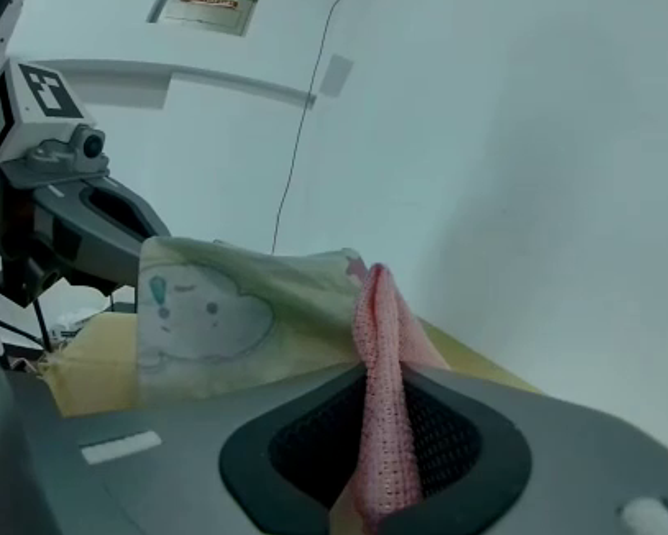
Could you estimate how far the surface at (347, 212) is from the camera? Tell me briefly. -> Approximately 836mm.
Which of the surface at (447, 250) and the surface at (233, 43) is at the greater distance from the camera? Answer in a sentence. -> The surface at (233, 43) is the farther one.
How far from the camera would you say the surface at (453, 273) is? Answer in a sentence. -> The surface at (453, 273) sits about 422mm away.
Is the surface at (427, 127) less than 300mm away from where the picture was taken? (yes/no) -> no
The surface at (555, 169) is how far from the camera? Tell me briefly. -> Roughly 235mm.
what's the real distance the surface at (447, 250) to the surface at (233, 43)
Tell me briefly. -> Around 1223mm, point to point.
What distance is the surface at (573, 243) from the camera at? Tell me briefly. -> 221mm from the camera.
